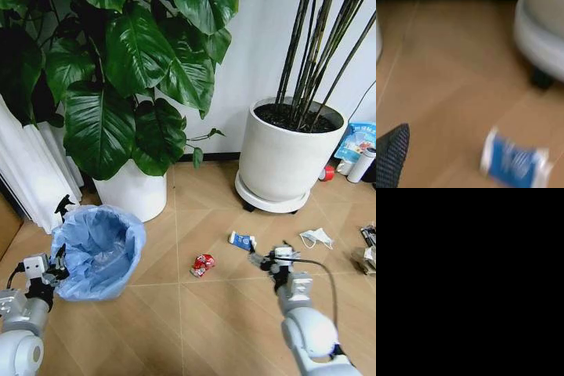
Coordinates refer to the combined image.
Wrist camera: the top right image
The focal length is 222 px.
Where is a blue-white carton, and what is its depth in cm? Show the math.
Pixel: (515, 165)
Opposite edges: (482, 152), (548, 179)
Apparent size = sqrt((548 - 482)^2 + (179 - 152)^2) = 71 px
True size: about 12.4 cm
Depth = focal length * true size / apparent size = 222 * 12.4 / 71 = 38.8 cm
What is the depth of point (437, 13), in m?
0.823
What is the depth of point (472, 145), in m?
0.477
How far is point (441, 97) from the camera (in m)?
0.562
